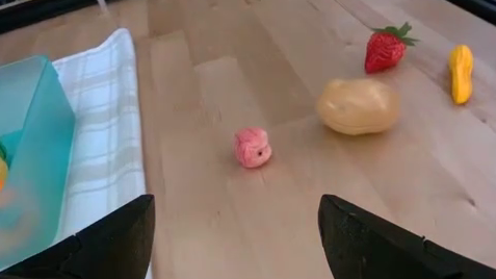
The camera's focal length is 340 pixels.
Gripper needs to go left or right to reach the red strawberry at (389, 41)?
In the photo, the red strawberry at (389, 41) is found to the right of the gripper.
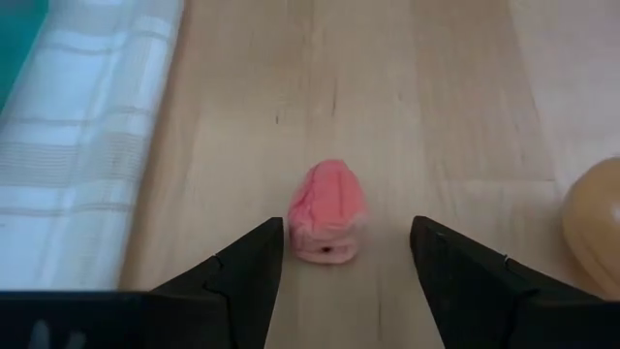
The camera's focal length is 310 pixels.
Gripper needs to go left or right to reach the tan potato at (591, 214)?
In the photo, the tan potato at (591, 214) is found to the right of the gripper.
